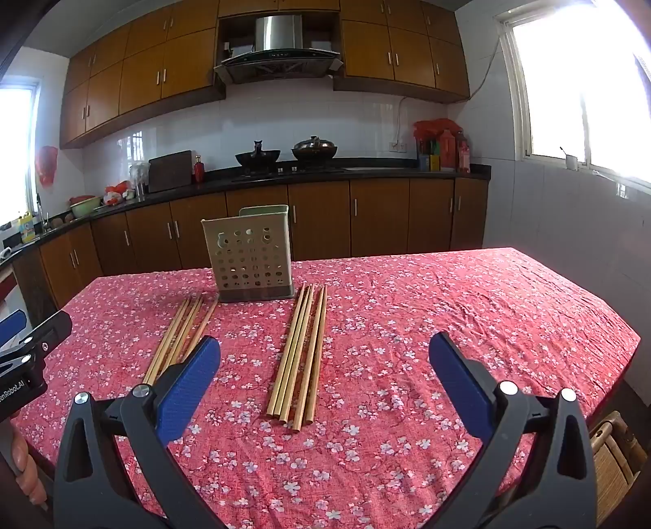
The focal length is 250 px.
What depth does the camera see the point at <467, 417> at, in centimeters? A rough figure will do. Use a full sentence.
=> The depth of the point at <467, 417> is 6 cm.
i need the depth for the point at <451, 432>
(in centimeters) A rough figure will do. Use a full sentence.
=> The camera sees the point at <451, 432> at a depth of 17 cm.
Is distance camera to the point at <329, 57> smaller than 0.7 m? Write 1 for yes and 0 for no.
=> 0
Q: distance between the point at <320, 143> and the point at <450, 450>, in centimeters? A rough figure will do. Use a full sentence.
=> The real-world distance between the point at <320, 143> and the point at <450, 450> is approximately 170 cm.
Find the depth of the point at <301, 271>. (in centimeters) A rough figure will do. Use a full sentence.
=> The distance from the camera to the point at <301, 271> is 51 cm.
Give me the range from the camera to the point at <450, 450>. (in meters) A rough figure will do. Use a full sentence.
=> Relative to the camera, the point at <450, 450> sits at a depth of 0.15 m.
